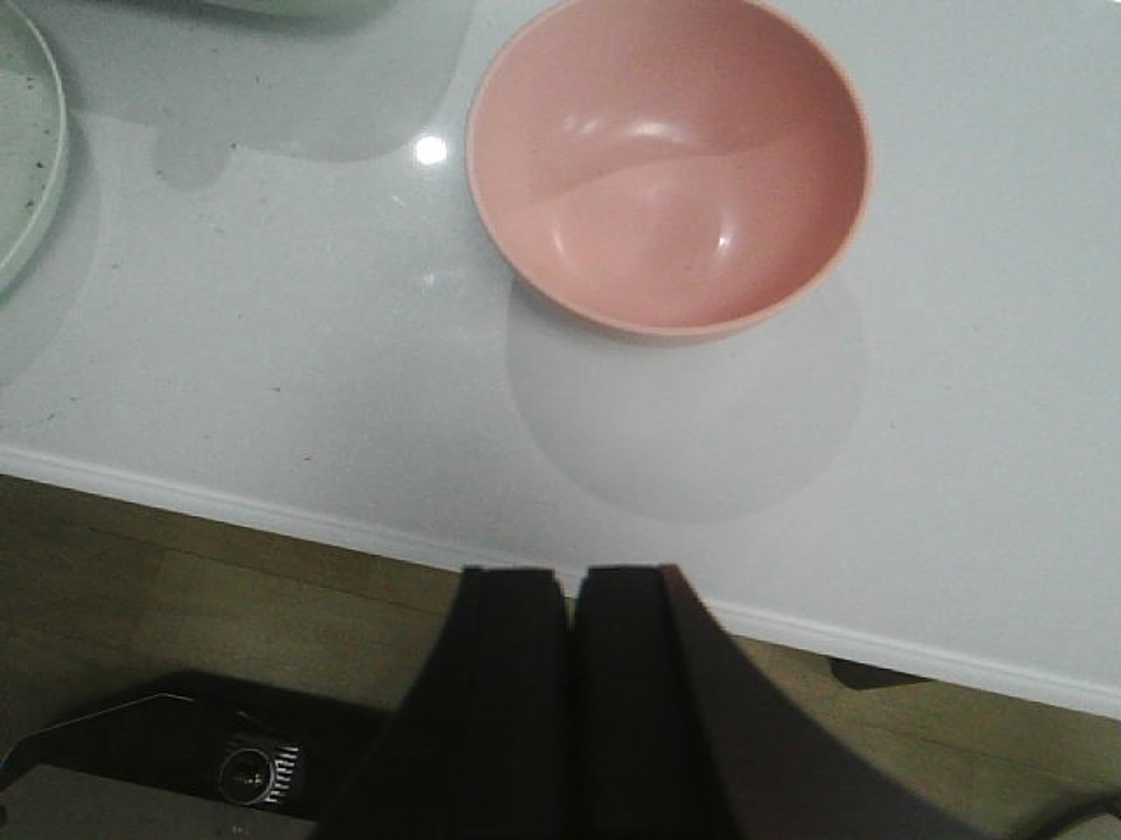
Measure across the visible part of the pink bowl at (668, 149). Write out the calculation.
Actual size ≈ 13.4 cm
Edge pixels: (470, 168), (869, 168)
Apparent size = 869 − 470 = 399 px
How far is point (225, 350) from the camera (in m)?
0.326
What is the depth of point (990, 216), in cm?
35.3
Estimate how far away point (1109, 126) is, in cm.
36.8
